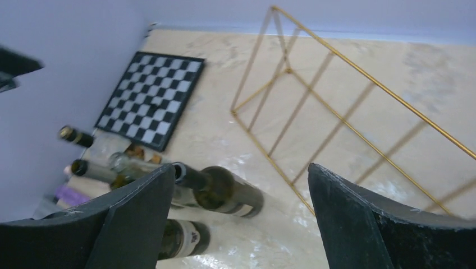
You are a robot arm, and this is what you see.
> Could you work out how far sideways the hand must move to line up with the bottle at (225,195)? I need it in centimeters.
left: 2.5 cm
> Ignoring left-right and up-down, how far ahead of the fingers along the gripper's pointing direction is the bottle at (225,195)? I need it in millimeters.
116 mm
